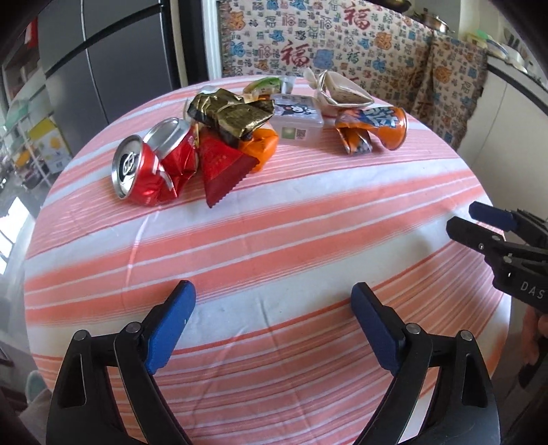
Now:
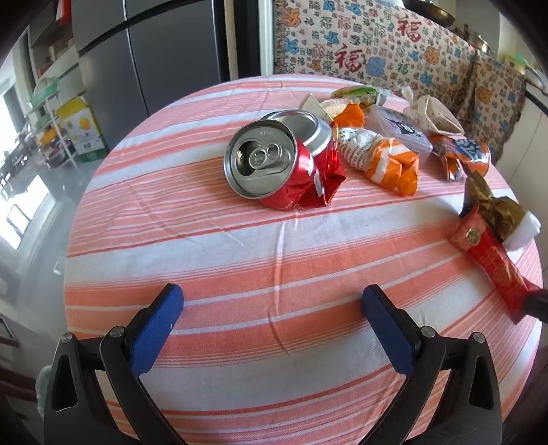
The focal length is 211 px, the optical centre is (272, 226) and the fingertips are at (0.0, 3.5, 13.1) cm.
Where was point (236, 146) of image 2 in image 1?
[119, 159]
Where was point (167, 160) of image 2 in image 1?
[92, 176]
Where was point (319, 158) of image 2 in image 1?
[169, 158]
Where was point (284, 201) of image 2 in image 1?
[143, 199]
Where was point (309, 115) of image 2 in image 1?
[176, 120]
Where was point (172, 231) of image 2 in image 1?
[84, 231]
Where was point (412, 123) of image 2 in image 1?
[311, 103]
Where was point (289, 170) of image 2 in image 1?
[136, 174]
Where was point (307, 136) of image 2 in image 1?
[163, 142]
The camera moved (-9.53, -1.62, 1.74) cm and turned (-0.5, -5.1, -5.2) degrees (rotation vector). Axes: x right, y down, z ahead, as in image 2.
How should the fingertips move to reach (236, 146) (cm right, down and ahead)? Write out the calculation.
Match in image 1: (119, 159)
Lens distortion: too large to triangulate
Depth by eye ≈ 14.0 cm
Right of the camera ≈ -2.5 cm
Down from the camera ≈ -5.6 cm
Offset = (right, down, depth) - fingertips = (-2.5, -5.6, 14.0) - (0.0, 3.5, 13.1) = (-2.5, -9.1, 0.9) cm
Between the fingers? no
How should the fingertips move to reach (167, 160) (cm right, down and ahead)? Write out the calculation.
Match in image 1: (92, 176)
Lens distortion: too large to triangulate
Depth by eye ≈ 19.1 cm
Right of the camera ≈ -10.7 cm
Down from the camera ≈ -6.8 cm
Offset = (right, down, depth) - fingertips = (-10.7, -6.8, 19.1) - (0.0, 3.5, 13.1) = (-10.7, -10.3, 6.0) cm
Between the fingers? no
